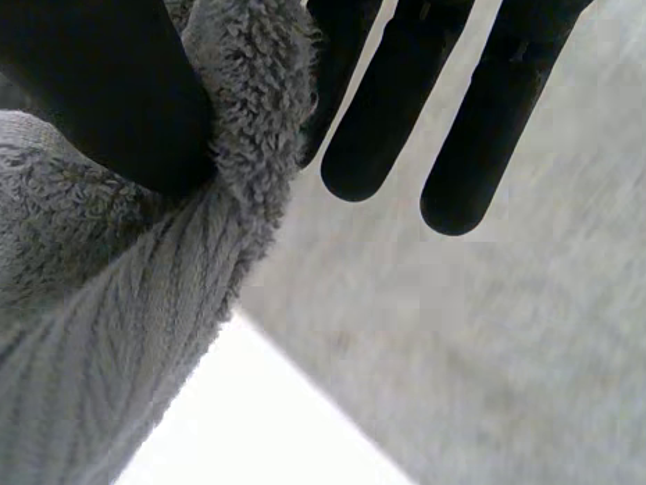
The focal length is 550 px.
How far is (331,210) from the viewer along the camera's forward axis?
711 mm

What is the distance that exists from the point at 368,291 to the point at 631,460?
330 mm

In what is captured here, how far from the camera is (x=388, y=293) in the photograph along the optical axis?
0.69 meters

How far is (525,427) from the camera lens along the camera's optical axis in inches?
25.49

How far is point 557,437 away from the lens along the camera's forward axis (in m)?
0.64

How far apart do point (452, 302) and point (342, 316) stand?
0.14 meters

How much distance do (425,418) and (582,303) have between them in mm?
226

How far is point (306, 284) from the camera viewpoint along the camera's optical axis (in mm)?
729

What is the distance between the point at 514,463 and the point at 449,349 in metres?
0.14

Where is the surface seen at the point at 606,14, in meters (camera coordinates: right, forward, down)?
(0.303, 0.594, -0.244)

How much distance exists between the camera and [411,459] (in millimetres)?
694

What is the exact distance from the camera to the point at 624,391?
24.17 inches

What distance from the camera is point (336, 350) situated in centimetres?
71.9

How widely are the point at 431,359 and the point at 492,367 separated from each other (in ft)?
0.23

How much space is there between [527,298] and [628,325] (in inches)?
4.03

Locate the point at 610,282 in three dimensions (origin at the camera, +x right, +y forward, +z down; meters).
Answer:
(0.309, 0.614, 0.043)

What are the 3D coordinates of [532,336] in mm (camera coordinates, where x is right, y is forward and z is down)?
(236, 642, 106)

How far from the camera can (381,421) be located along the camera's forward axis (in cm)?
70.6
